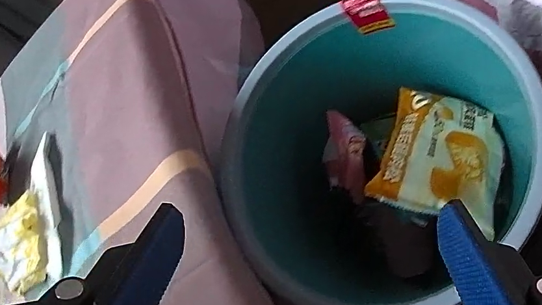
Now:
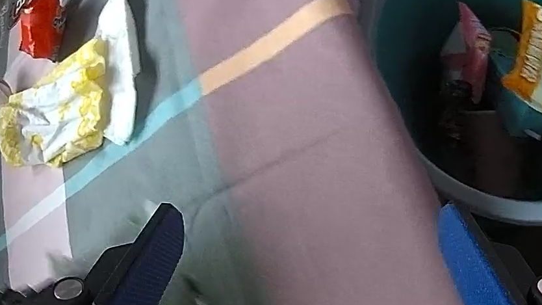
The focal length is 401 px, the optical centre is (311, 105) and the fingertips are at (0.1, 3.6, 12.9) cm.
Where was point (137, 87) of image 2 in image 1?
[60, 233]
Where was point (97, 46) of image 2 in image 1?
[29, 199]
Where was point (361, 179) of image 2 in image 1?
out of view
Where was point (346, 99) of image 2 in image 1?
[192, 246]
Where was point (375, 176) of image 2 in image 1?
out of view
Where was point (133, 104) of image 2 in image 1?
[59, 248]
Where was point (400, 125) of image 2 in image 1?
[233, 264]
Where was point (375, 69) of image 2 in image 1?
[224, 210]
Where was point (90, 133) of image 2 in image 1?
[35, 270]
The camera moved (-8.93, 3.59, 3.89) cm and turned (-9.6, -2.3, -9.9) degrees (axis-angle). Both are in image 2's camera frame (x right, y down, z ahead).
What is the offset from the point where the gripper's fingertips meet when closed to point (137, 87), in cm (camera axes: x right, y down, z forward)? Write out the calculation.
Same point in image 1: (60, 233)
Lens distortion: too large to triangulate
Depth by eye ~ 25.9 cm
Right of the camera ~ -12.1 cm
Down from the camera ~ -1.3 cm
From the fingertips = (right, down, depth) - fingertips = (-12.1, -1.3, 25.9) - (0.1, 3.6, 12.9) = (-12.2, -4.9, 13.0) cm
Between the fingers? no
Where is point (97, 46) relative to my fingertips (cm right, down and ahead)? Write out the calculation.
Same point in image 1: (29, 199)
Lens distortion: too large to triangulate
Depth by eye ~ 26.7 cm
Right of the camera ~ -16.1 cm
Down from the camera ~ -4.4 cm
From the fingertips = (right, down, depth) - fingertips = (-16.1, -4.4, 26.7) - (0.1, 3.6, 12.9) = (-16.2, -8.0, 13.8) cm
Between the fingers? no
